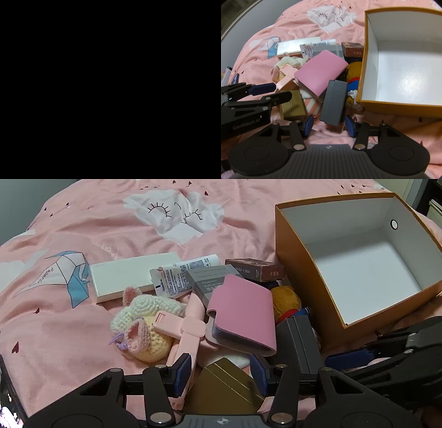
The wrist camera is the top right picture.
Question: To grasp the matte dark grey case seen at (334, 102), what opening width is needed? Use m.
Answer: 0.033 m.

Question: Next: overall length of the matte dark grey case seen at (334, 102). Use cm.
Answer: 7.4 cm.

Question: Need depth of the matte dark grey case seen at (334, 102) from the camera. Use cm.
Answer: 16.6 cm.

